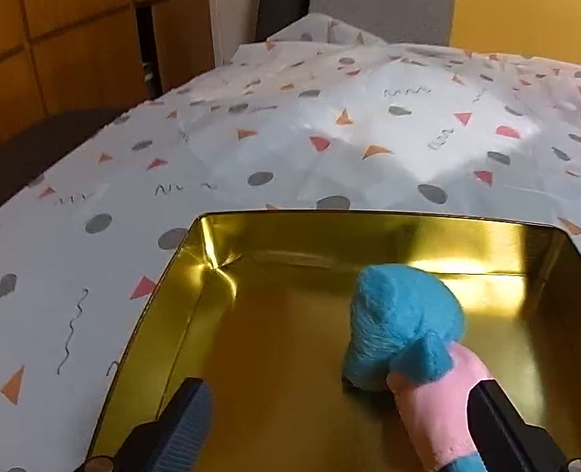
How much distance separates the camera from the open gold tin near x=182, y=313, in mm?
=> 274mm
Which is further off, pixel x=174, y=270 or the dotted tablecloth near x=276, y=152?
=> the dotted tablecloth near x=276, y=152
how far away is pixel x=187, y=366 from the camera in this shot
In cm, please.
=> 26cm
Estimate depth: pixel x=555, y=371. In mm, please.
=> 220mm
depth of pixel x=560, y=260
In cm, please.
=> 26cm
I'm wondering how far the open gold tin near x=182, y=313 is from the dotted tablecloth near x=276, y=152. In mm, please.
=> 252mm
